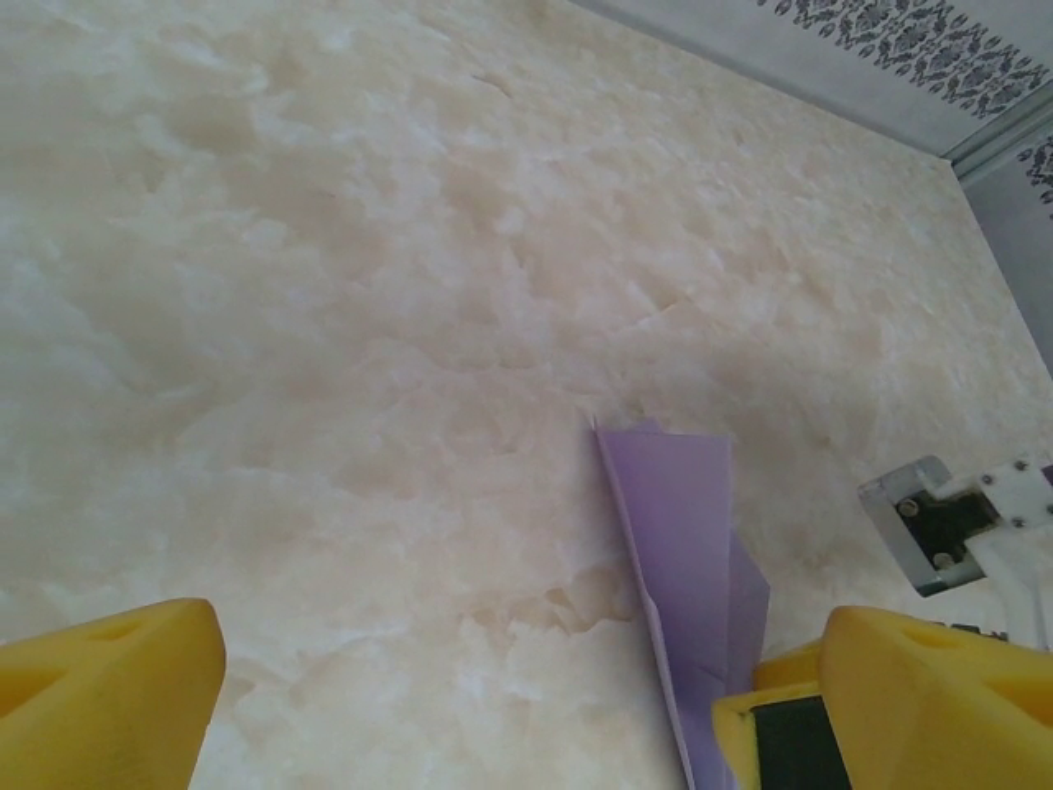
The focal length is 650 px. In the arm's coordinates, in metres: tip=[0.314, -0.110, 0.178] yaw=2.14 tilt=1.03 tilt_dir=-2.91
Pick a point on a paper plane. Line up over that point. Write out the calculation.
Paper plane: pixel (691, 562)
Spot straight below the gripper: (286, 696)
Gap right in the image ~ 0.162 m
Gap up in the image ~ 0.060 m
Image right, in the arm's axes = (cos(yaw), sin(yaw)) = (cos(2.14), sin(2.14)) = (-0.539, 0.842)
Image up, in the arm's axes = (-sin(yaw), cos(yaw)) = (-0.842, -0.539)
Move = gap right * image right + gap up * image up = 0.162 * (-0.539, 0.842) + 0.060 * (-0.842, -0.539) = (-0.138, 0.104) m
Goal = tip + move = (0.314, -0.110) + (-0.138, 0.104) = (0.176, -0.006) m
Length of the move = sqrt((-0.138)**2 + 0.104**2) = 0.173 m
Lined up before the move (within 0.02 m)? 0.173 >= 0.02, so no
